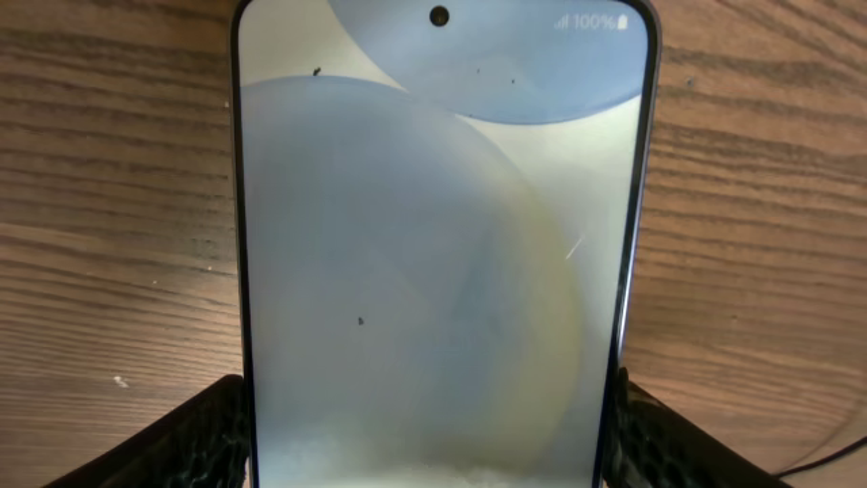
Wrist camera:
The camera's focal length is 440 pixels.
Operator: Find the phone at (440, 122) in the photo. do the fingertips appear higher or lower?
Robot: lower
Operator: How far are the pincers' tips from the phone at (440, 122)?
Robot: around 2.3 inches
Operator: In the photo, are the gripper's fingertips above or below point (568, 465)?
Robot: above
